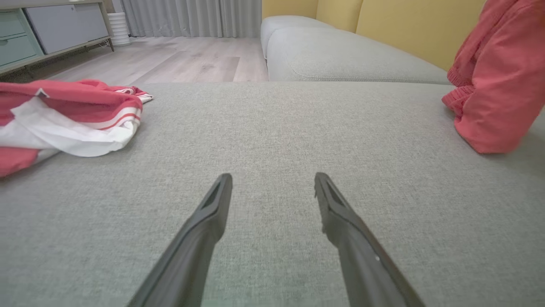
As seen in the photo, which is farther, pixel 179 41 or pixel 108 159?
pixel 179 41

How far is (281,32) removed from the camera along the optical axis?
121.8 centimetres

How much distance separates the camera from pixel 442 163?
20.4 centimetres

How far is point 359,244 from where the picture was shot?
67mm

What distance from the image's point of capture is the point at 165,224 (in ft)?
0.50

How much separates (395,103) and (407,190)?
182 millimetres

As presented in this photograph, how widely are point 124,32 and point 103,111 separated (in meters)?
3.22

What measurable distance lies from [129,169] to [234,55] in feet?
7.73

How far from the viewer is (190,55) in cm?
218.4

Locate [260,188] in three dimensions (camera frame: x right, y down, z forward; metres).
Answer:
(-0.010, 0.022, 0.178)

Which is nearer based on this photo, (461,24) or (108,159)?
(108,159)

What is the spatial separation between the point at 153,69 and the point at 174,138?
1.95 m

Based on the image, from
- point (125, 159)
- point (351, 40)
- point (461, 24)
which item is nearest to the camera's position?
point (125, 159)

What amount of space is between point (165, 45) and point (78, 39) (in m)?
0.95

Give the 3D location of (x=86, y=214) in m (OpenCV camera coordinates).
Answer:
(-0.145, 0.040, 0.157)

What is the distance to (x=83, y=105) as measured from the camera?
0.748 ft

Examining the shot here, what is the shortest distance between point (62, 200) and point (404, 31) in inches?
50.33

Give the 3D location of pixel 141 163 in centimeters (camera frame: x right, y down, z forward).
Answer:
(-12.6, 0.0, 19.8)

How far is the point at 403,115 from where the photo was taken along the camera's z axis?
0.28 meters

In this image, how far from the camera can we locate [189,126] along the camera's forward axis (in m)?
0.25

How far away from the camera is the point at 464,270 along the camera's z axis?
0.14m

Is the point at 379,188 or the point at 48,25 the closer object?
the point at 379,188

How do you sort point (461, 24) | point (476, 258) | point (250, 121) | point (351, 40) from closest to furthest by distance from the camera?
point (476, 258) → point (250, 121) → point (461, 24) → point (351, 40)
